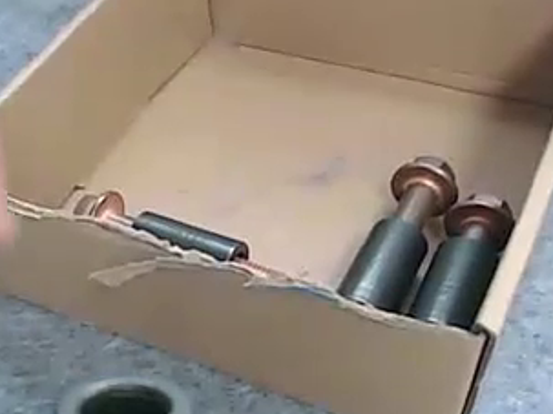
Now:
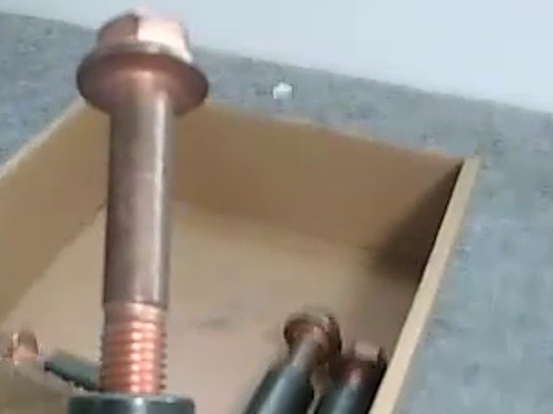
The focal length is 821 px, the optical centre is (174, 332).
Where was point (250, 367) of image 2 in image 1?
[355, 224]
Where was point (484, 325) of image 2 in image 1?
out of view
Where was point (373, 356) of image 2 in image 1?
[496, 208]
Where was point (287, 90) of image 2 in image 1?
out of view
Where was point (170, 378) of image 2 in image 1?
[267, 238]
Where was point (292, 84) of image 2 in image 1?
out of view
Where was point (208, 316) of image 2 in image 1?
[307, 171]
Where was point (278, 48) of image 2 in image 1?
out of view
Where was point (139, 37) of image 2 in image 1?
moved
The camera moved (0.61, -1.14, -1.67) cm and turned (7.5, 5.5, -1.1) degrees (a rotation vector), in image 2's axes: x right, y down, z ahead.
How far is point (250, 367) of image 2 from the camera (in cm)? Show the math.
Same point in image 1: (355, 224)
Lens distortion: small
With the camera's turn undone = (355, 224) rotated by (-7.5, -5.5, 1.1) degrees = (274, 336)
Disparity in y = 336 - 367 = -31 px
Pixels from centre = 336 - 332 = 4 px
Depth = (focal length · move down - pixels from centre · move ahead) / disparity = (821 · (-1.14) - 4 · (-1.67)) / (-31) = (-935.94 - (-6.68)) / (-31) = -929.26 / (-31) = 30.0 cm
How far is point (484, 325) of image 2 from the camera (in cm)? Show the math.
Same point in image 1: out of view, so can't triangulate
Estimated depth ≈ 30.8 cm
